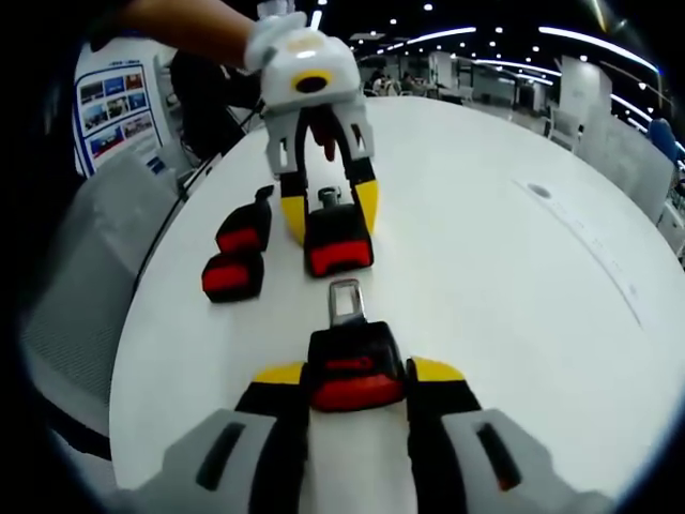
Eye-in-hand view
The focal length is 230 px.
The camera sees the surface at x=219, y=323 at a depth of 16 centimeters.
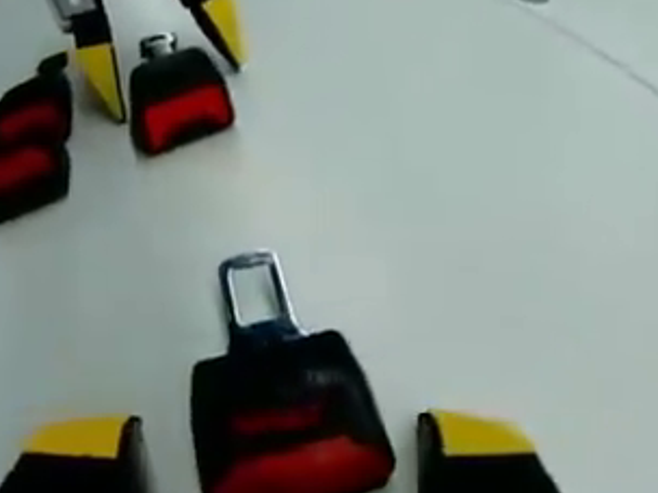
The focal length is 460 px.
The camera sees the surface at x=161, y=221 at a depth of 19 centimeters.
